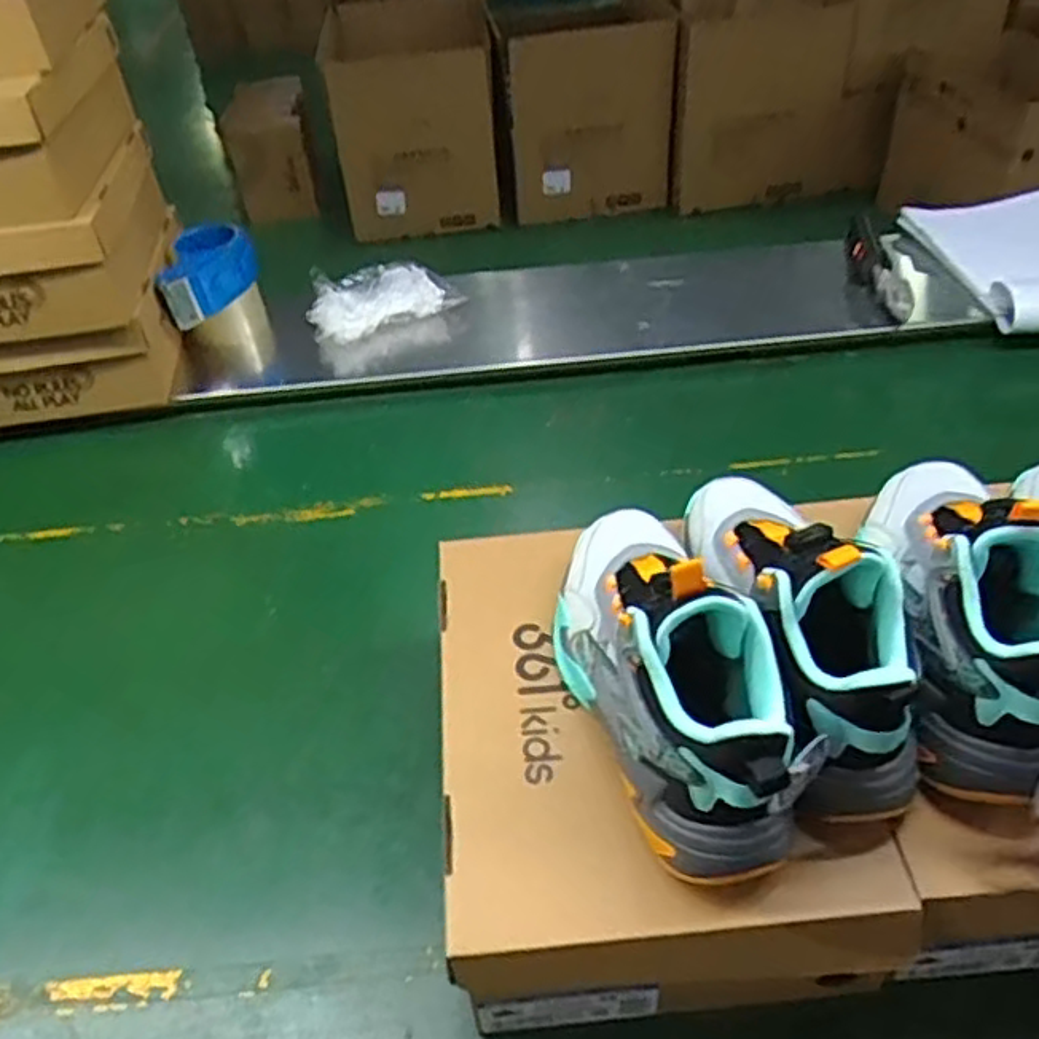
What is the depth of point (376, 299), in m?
1.091
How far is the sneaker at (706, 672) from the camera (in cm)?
51.9
